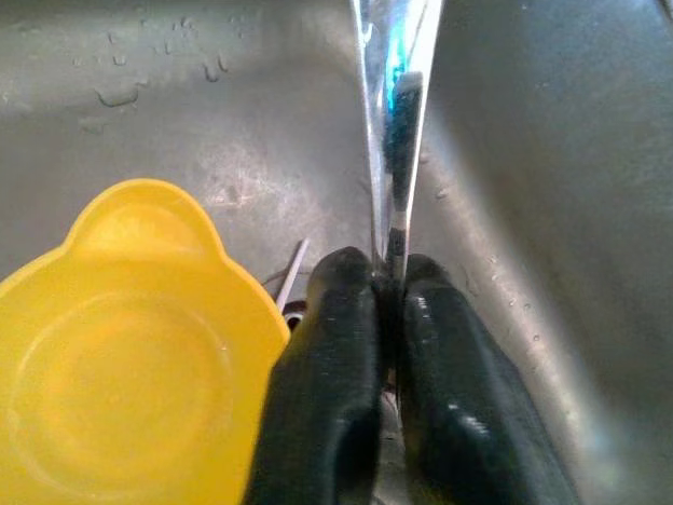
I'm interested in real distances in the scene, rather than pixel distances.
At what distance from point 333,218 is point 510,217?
0.373 feet

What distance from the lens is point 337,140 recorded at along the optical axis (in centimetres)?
27.7

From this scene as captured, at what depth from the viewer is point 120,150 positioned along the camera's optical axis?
211mm

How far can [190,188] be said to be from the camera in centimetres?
22.3

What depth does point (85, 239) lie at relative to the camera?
14.9 centimetres

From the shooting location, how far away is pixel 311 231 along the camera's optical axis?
25.2 centimetres

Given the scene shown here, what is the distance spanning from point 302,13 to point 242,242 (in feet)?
0.487

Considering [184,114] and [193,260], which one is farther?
[184,114]

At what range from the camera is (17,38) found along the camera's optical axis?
7.31 inches

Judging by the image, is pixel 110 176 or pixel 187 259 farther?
pixel 110 176

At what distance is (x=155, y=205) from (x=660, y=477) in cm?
30.6

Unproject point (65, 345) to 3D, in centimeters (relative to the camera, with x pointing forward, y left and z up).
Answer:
(15.2, 9.8, -3.3)

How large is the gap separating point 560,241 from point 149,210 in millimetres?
225

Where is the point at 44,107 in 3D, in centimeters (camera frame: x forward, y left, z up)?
(19.8, 13.8, 6.9)

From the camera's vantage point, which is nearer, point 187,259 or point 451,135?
point 187,259

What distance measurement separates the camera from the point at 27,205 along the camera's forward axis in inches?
7.43

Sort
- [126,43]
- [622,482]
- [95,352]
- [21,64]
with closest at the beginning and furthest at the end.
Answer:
[95,352], [21,64], [126,43], [622,482]

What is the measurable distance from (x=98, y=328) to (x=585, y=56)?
9.83 inches

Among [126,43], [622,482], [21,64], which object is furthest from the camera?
[622,482]

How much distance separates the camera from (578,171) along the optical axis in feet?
0.757

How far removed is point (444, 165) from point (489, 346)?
0.238 metres

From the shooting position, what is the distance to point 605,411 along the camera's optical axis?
0.872ft

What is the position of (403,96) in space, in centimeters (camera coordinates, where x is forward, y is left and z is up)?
(8.0, -1.3, 3.0)
